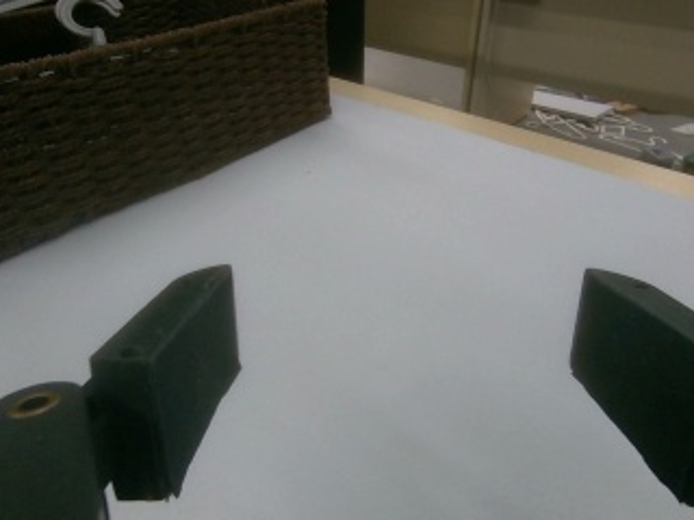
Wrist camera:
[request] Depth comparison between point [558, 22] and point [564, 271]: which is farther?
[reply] point [558, 22]
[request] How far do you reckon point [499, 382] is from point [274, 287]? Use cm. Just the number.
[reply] 15.2
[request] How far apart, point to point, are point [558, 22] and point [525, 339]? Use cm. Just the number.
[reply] 156.5
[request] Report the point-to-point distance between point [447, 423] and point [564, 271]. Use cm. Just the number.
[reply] 14.9
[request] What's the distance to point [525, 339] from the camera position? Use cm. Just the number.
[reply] 27.0
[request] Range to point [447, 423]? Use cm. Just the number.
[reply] 22.9
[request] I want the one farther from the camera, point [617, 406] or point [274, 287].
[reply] point [274, 287]
